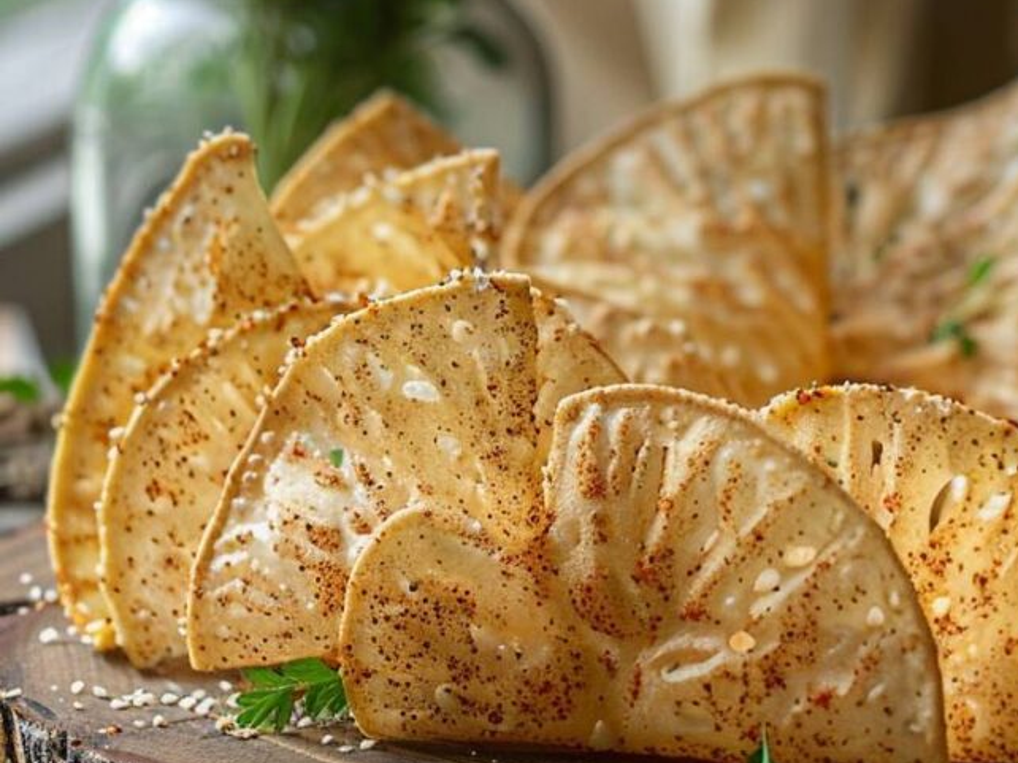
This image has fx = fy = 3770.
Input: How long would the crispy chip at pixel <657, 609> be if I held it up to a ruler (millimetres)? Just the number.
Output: 76
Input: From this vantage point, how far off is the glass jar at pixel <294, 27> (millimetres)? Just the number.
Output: 734
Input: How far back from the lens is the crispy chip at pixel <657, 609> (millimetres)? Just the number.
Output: 495
